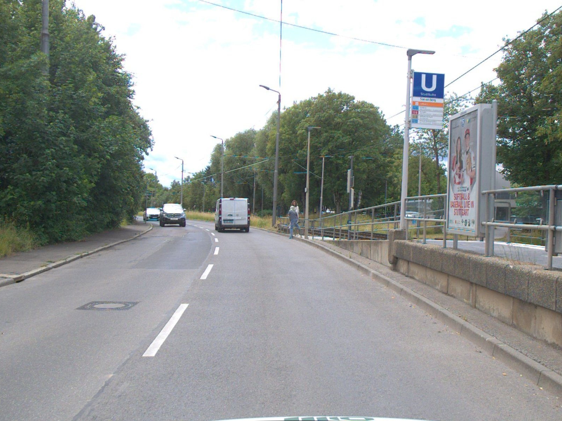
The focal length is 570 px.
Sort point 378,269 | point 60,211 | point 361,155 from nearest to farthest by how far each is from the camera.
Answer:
1. point 378,269
2. point 60,211
3. point 361,155

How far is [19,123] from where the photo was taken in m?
17.6

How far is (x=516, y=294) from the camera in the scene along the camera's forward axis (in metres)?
6.53

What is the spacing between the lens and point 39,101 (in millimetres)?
18111

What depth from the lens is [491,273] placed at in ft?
23.9

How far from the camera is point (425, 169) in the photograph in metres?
49.1

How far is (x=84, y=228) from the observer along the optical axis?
2220 centimetres

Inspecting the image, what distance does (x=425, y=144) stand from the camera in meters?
47.5

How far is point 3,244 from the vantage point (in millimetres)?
15246

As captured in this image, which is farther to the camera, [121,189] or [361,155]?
[361,155]

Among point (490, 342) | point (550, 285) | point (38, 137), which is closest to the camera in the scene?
point (550, 285)

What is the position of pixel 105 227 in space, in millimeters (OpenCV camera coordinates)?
(-8837, 801, 28929)

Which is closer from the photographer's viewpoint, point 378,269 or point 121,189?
point 378,269

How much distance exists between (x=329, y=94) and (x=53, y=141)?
5483 centimetres

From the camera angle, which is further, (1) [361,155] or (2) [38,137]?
(1) [361,155]

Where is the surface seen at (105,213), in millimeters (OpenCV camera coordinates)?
(-8402, 130, 27447)

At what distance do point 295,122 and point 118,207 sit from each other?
50.2 metres

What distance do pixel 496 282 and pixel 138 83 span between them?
989 inches

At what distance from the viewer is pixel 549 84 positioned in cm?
3561

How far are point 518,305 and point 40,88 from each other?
16.2 metres

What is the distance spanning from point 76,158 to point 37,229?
3.06 meters

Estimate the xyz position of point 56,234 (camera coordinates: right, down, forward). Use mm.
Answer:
(-7328, 740, 18750)

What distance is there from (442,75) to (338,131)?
57.7 metres
